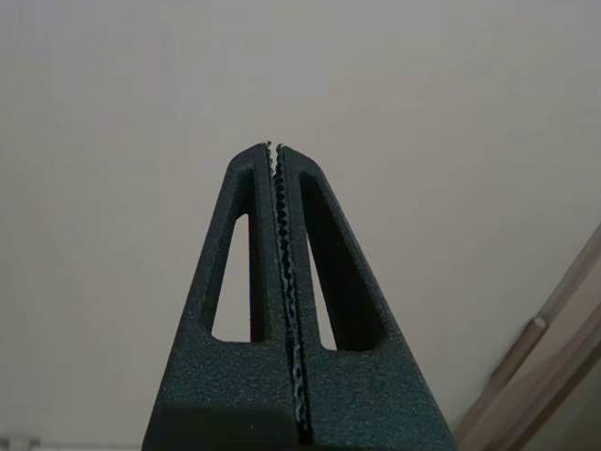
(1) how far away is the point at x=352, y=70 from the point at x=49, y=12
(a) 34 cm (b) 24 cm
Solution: (b)
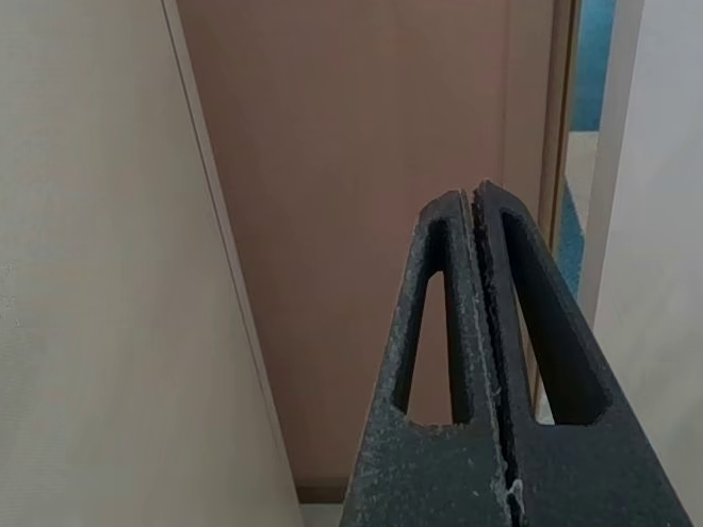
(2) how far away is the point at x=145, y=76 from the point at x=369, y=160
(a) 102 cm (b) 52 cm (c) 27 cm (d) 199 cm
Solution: (c)
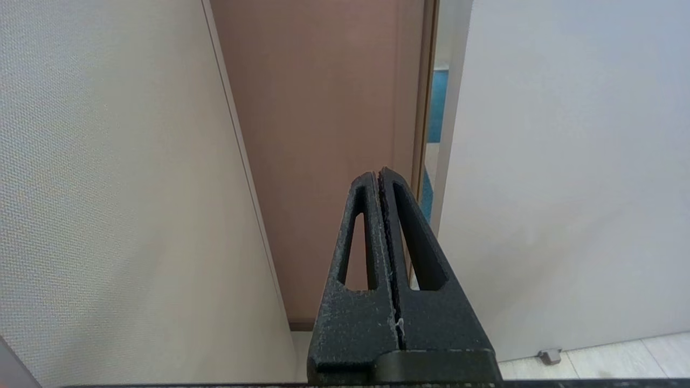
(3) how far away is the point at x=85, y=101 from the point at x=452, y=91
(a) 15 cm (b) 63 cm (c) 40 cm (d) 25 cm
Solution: (c)
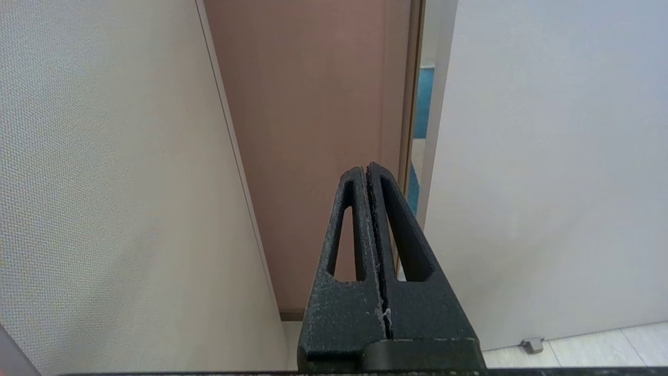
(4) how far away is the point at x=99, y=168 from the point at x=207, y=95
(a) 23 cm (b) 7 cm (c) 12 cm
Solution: (a)
